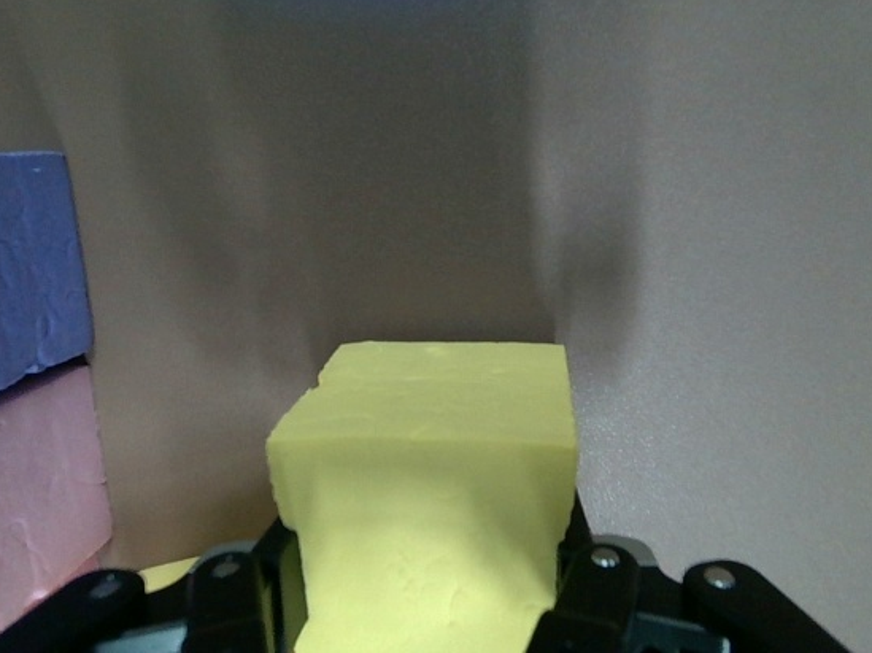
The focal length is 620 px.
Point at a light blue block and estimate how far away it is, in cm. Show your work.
Position in the image: (27, 310)
Edge pixels: (29, 153), (29, 372)
Size in pixels = 372 − 153 = 219 px
Real size ≈ 6.0 cm
Depth = focal length × real size / size in pixels = 620 × 6.0 / 219 = 17.0 cm
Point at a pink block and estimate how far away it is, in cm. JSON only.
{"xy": [38, 518], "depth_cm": 17.1}
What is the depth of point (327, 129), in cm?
17.6
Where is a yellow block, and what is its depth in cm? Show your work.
Position in the image: (423, 469)
Edge pixels: (275, 498), (572, 498)
Size in pixels = 572 − 275 = 297 px
Real size ≈ 5.8 cm
Depth = focal length × real size / size in pixels = 620 × 5.8 / 297 = 12.1 cm
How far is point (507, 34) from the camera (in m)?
0.170
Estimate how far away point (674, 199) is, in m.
0.175
